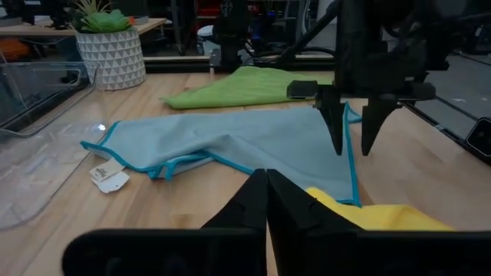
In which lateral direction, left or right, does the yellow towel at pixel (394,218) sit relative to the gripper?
Right.
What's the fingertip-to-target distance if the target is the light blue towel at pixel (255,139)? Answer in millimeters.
Roughly 295 mm.
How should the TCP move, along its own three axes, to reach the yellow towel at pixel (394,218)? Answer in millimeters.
Right by 147 mm, down by 112 mm, forward by 123 mm.
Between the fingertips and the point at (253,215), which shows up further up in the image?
The fingertips.
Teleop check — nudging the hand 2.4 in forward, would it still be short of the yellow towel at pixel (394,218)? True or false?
True.
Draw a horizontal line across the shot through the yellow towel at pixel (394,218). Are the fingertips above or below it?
Above.
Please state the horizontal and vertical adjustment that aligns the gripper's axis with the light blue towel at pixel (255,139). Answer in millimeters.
Right by 1 mm, down by 80 mm.
